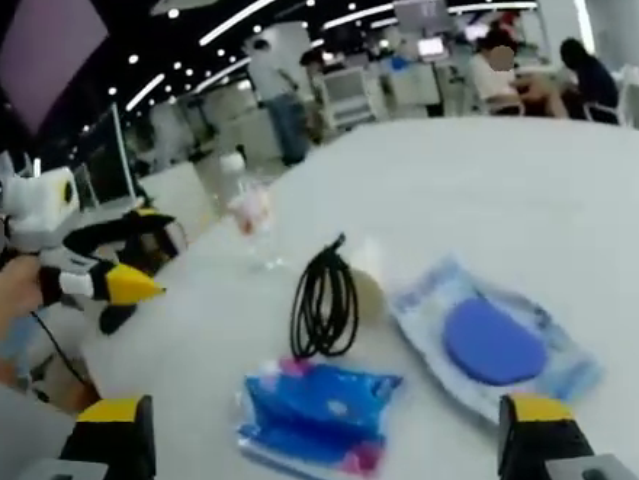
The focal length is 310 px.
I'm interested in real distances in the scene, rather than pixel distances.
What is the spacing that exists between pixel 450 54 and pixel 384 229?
10.362ft

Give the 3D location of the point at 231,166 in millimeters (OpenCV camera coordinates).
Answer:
(-120, -102, 403)

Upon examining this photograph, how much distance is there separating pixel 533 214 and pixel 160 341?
58.0 centimetres

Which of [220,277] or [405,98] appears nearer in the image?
[220,277]

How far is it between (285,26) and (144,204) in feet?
16.440

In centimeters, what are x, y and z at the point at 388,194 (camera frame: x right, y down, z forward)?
(12.8, -8.7, 56.2)

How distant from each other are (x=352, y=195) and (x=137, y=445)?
22.61 inches

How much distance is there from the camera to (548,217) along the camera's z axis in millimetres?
356

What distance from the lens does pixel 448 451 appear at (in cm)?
17.1

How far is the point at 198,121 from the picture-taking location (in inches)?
191.98

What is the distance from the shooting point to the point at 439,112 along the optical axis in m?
3.294

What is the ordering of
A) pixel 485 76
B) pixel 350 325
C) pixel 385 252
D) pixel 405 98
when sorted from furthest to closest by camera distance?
pixel 405 98, pixel 485 76, pixel 385 252, pixel 350 325

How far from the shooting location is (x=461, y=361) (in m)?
0.222

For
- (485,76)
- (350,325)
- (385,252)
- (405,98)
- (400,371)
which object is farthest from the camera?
(405,98)

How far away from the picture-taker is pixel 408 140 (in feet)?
2.740

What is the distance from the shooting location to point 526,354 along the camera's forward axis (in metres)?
0.202

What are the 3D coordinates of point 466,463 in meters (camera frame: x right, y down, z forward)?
(0.106, 0.156, 0.157)

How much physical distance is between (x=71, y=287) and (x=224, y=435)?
19.2 centimetres

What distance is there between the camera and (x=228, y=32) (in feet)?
13.925

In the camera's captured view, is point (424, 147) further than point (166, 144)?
No

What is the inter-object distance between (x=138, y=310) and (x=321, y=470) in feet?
1.495

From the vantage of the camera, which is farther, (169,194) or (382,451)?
(169,194)

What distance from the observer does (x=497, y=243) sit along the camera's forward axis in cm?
34.9
